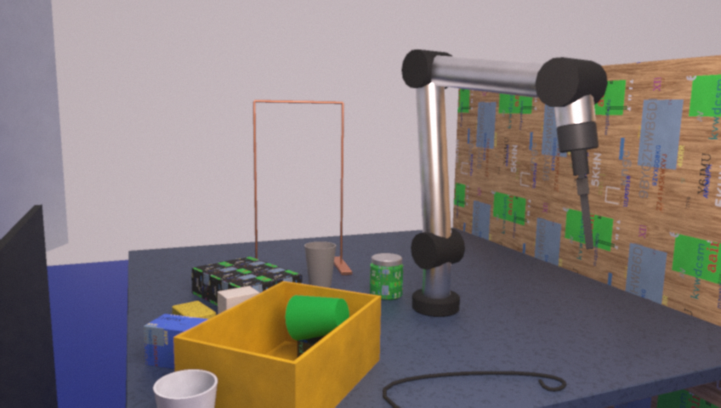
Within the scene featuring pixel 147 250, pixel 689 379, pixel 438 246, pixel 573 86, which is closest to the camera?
pixel 573 86

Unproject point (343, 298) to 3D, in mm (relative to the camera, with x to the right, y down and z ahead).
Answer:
(-30, 172, 1019)

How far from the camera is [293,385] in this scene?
730mm

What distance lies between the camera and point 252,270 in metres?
1.333

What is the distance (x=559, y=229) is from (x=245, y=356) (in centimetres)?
116.5

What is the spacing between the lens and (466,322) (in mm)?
1202

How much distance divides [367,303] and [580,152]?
1.444 feet

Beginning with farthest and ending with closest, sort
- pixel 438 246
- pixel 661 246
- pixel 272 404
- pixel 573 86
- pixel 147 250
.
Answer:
pixel 147 250 > pixel 661 246 > pixel 438 246 > pixel 573 86 > pixel 272 404

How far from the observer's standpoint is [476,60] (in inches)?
43.27

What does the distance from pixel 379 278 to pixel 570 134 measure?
570mm

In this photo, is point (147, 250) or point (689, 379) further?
point (147, 250)

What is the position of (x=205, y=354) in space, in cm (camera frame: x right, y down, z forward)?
(-21.6, 20.9, 78.3)

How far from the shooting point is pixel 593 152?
1514mm

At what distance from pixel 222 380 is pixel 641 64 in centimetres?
119.7

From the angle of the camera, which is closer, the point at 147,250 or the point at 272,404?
the point at 272,404

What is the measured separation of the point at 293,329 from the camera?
96.5 cm

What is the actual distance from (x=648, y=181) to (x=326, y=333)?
0.892m

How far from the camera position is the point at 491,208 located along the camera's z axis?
195.7 cm

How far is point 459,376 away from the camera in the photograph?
3.140 ft

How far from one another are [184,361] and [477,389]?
459 mm

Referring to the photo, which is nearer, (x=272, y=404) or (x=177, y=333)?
(x=272, y=404)

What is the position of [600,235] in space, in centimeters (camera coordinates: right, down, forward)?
(64.2, 8.3, 150.3)

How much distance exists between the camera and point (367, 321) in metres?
0.945
